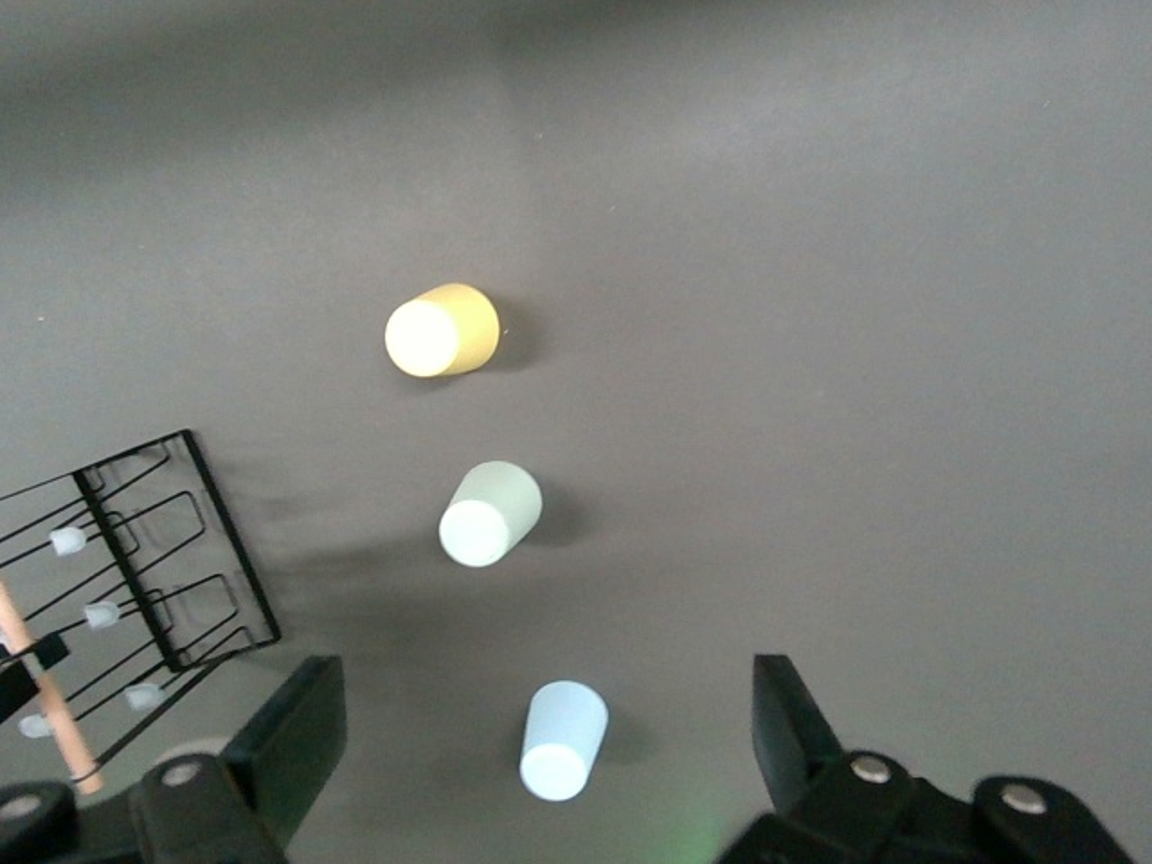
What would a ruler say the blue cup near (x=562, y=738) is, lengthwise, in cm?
10.5cm

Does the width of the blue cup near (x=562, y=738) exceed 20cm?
No

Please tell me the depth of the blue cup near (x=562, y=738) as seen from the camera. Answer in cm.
59.9cm

